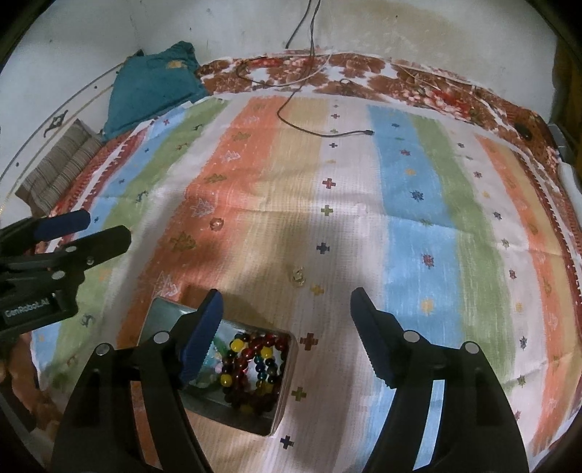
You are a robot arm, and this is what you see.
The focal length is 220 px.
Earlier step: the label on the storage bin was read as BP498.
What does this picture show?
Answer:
It shows a bed with a striped cover, where an open box of beaded jewellery and a couple of small ring-like items lie near black gripper fingers.
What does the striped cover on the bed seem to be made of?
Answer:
Woven or quilted fabric
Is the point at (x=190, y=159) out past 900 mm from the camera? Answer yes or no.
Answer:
No.
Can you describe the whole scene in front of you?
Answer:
I'm looking down at a bed covered with a colourful striped spread dotted with small motifs, with a teal cushion and a brown patterned cloth towards the far side. A metallic box holding strings of beads sits on the bed, and two small ring-like items lie on the cover. Black gripper parts reach in from the left and bottom edges, and a dark cable runs onto the bed from the far side.
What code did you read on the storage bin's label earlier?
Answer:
The code on the storage bin's label was BP498.
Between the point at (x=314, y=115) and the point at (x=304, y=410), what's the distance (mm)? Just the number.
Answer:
532
